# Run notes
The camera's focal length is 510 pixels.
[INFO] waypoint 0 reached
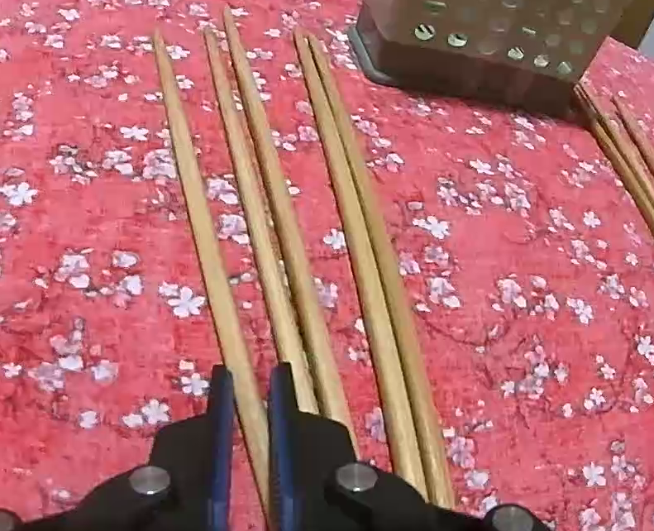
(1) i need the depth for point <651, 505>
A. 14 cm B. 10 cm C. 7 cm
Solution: A
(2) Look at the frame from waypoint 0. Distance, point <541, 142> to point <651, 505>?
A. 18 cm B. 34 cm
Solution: A
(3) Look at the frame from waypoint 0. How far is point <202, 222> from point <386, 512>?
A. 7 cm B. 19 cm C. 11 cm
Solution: C
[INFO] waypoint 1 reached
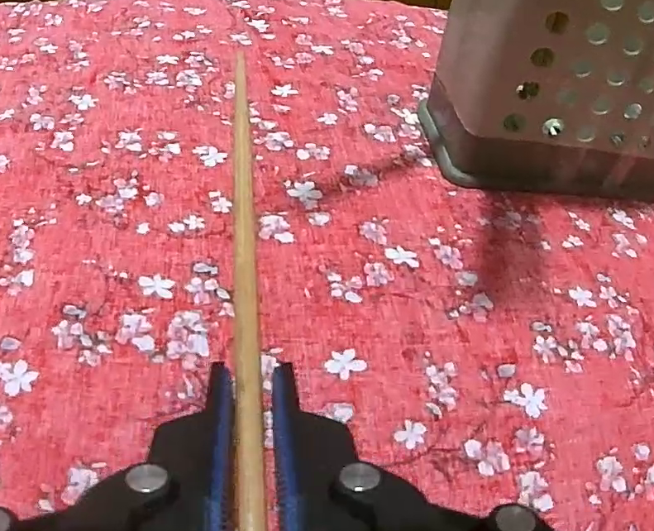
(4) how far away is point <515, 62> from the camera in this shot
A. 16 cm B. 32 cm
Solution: A
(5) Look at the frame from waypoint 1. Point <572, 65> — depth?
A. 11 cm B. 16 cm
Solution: B
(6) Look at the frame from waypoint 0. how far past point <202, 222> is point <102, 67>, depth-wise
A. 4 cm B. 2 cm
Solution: A
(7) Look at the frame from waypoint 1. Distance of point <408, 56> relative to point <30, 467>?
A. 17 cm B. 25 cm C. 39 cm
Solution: B
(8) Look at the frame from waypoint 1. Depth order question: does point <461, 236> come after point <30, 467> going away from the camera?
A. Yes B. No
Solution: A
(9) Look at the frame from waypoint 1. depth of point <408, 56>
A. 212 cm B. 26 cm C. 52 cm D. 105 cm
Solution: B
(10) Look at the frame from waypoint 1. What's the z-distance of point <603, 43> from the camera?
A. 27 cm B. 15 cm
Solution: B
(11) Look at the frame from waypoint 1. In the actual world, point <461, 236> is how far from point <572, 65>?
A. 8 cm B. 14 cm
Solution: A
